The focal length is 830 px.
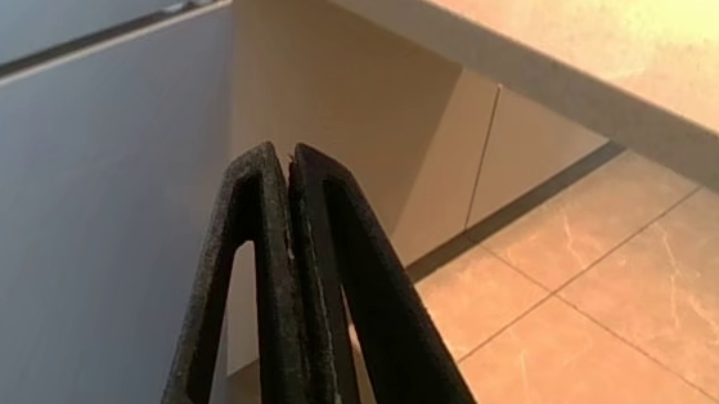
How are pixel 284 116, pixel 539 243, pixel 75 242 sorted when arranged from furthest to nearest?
1. pixel 539 243
2. pixel 284 116
3. pixel 75 242

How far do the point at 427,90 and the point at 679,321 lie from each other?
2.346 ft

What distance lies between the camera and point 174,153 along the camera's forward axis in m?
0.847

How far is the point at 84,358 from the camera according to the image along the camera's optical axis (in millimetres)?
902

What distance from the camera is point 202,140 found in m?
0.866

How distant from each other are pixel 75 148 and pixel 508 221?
122.9cm

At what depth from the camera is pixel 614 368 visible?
1.555 meters

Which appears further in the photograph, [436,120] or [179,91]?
[436,120]

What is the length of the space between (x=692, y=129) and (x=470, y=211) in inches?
40.99

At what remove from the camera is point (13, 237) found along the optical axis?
743mm

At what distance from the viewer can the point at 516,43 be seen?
65.3cm

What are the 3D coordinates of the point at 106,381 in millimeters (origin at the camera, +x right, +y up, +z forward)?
(-299, -211, 952)

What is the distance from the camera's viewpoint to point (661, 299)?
5.576ft

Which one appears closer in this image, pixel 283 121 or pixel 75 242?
pixel 75 242

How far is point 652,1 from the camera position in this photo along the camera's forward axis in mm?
727

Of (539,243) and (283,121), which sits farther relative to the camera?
(539,243)

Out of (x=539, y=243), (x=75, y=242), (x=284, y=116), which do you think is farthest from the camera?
(x=539, y=243)

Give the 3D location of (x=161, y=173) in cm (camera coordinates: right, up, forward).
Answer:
(-20.7, 3.1, 84.8)

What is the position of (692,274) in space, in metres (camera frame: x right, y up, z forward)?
(0.629, -0.140, 1.759)

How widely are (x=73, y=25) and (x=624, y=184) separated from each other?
1517mm

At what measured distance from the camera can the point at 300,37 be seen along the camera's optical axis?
39.80 inches

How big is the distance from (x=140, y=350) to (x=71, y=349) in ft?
0.356

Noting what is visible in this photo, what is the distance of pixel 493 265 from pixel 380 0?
1.067m
